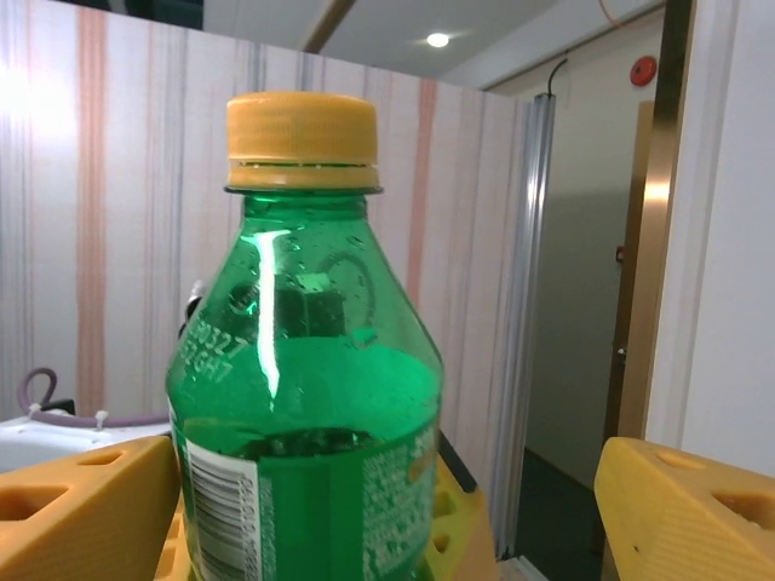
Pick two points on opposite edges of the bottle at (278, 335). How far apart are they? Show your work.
True size ≈ 5.0 cm
Endpoints: (182, 335), (429, 335)
Size in the image = 429 − 182 = 247 px
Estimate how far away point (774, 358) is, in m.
0.630
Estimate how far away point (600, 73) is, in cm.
257.0
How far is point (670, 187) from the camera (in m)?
0.761
